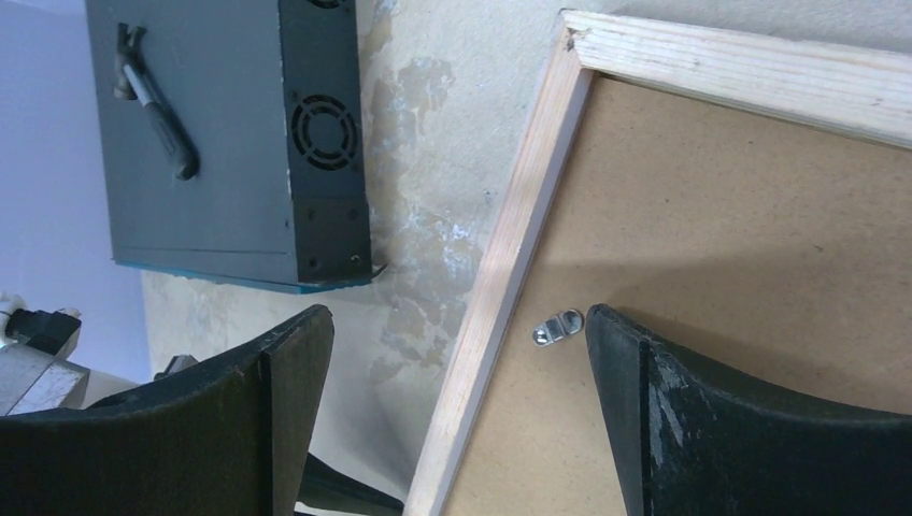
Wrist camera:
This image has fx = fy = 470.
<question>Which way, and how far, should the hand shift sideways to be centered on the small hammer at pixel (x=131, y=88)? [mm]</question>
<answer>It comes to 266 mm left.</answer>
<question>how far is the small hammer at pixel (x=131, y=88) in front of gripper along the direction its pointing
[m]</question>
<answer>0.261 m from the fingertips.</answer>
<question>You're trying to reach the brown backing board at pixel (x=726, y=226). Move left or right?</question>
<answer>Right.</answer>
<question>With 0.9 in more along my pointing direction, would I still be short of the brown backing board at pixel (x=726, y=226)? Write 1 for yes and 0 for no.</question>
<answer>0</answer>
